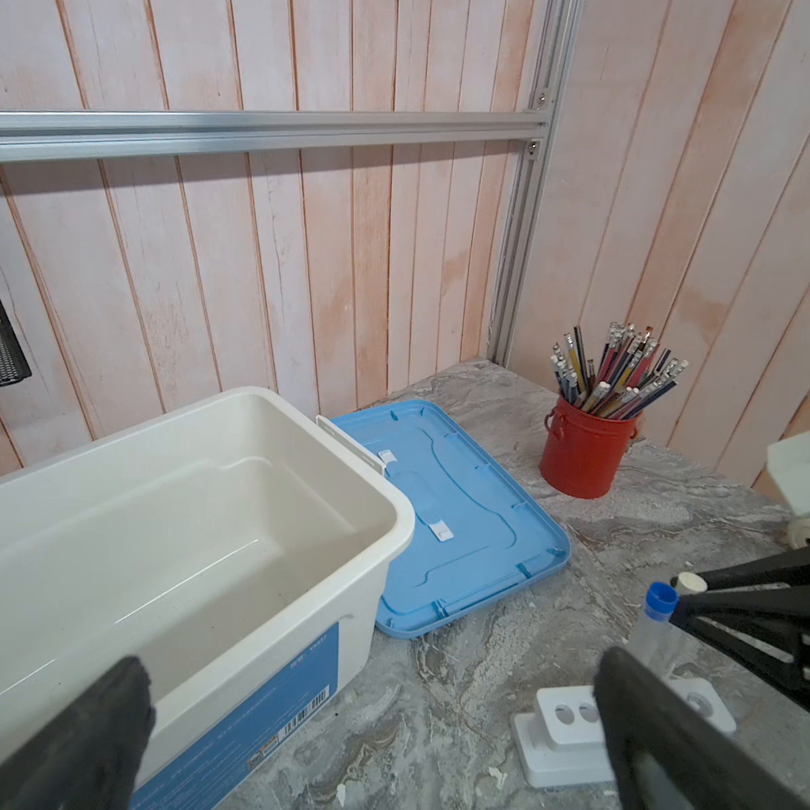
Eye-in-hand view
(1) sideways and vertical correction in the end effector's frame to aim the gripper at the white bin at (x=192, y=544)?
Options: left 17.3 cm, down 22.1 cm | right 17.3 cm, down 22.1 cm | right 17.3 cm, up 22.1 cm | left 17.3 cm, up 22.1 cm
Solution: left 17.3 cm, down 22.1 cm
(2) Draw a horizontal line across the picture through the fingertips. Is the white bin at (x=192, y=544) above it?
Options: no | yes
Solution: yes
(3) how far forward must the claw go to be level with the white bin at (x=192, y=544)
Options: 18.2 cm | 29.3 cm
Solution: 29.3 cm
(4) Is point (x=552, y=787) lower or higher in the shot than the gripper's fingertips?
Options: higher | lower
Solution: lower
